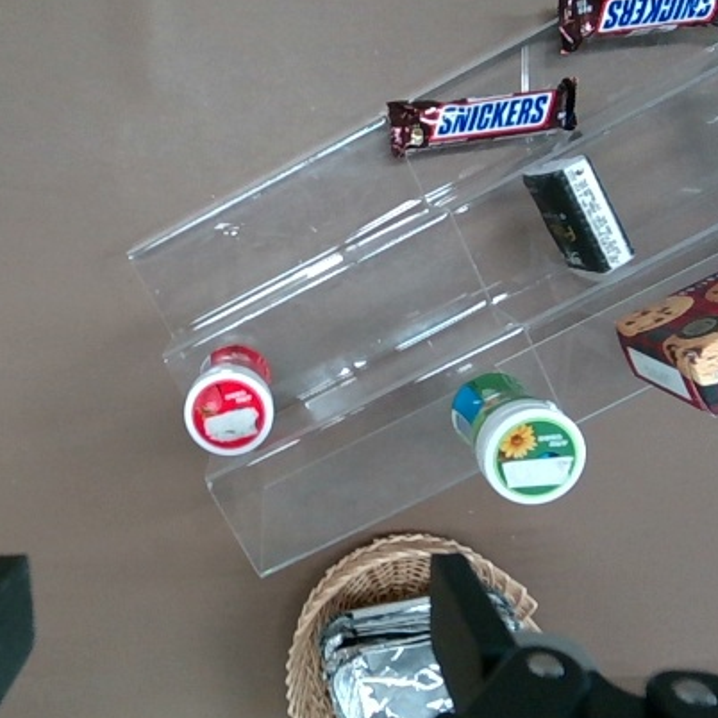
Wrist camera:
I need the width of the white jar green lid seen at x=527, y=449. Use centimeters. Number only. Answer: 4.8
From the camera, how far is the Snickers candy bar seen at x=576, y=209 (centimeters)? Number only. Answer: 43.7
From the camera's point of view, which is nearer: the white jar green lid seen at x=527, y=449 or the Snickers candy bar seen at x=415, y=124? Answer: white jar green lid
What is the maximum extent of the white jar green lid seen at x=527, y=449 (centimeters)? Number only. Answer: 8.4
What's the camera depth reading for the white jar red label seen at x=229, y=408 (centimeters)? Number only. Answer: 40.8
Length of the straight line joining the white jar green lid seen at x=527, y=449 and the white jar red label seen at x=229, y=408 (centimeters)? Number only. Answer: 16.3
